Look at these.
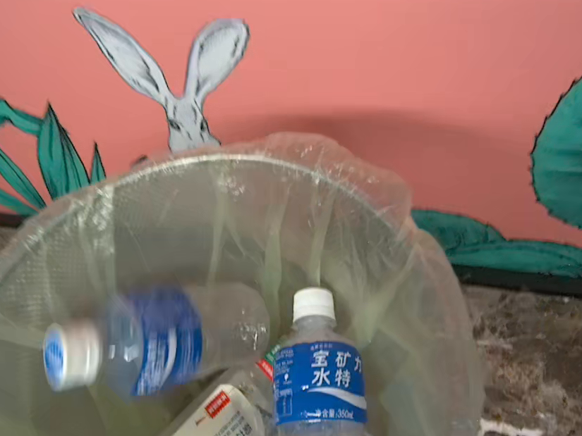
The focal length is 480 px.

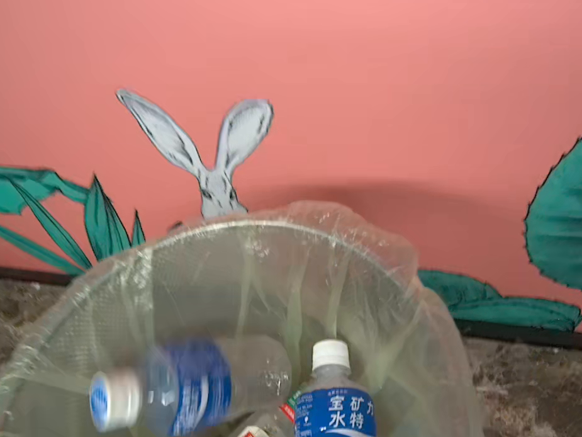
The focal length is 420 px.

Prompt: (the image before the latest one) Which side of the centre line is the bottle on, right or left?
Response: left

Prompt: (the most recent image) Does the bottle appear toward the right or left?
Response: left

